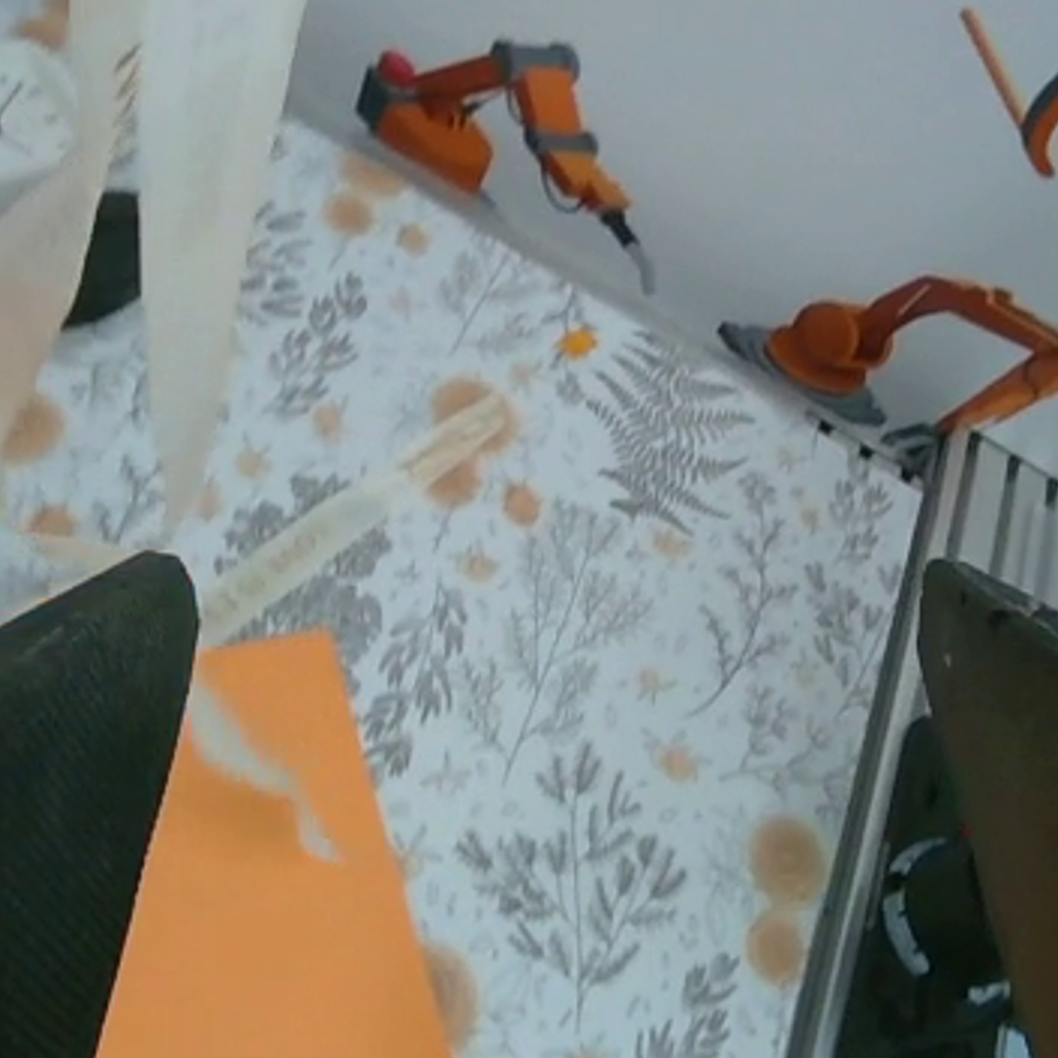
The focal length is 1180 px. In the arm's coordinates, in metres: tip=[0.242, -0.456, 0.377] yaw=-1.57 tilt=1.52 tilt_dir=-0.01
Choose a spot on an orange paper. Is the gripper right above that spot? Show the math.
Orange paper: at (275, 1017)
Spot straight below the gripper: (233, 1048)
Offset right in the image ≈ 0.013 m
Offset up in the image ≈ 0.012 m
Image right, in the arm's axes = (cos(yaw), sin(yaw)) = (cos(-1.57), sin(-1.57)) = (0.001, -1.000)
Image up, in the arm's axes = (-sin(yaw), cos(yaw)) = (1.000, 0.001)
Move = offset right × image right + offset up × image up = 0.013 × (0.001, -1.000) + 0.012 × (1.000, 0.001) = (0.012, -0.013) m
Target = tip + move = (0.242, -0.456) + (0.012, -0.013) = (0.254, -0.469) m
Length of the move = √(0.012² + (-0.013)²) = 0.018 m
Lined up (within 0.02 m)? 0.018 < 0.02, so yes
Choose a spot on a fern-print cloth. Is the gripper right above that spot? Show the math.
Fern-print cloth: at (608, 647)
Spot straight below the gripper: (233, 1048)
Offset right in the image ≈ 0.148 m
Offset up in the image ≈ 0.186 m
Image right, in the arm's axes = (cos(yaw), sin(yaw)) = (cos(-1.57), sin(-1.57)) = (0.001, -1.000)
Image up, in the arm's axes = (-sin(yaw), cos(yaw)) = (1.000, 0.001)
Move = offset right × image right + offset up × image up = 0.148 × (0.001, -1.000) + 0.186 × (1.000, 0.001) = (0.186, -0.148) m
Target = tip + move = (0.242, -0.456) + (0.186, -0.148) = (0.428, -0.604) m
Length of the move = √(0.186² + (-0.148)²) = 0.238 m
Lined up (within 0.02 m)? 0.238 ≥ 0.02, so no
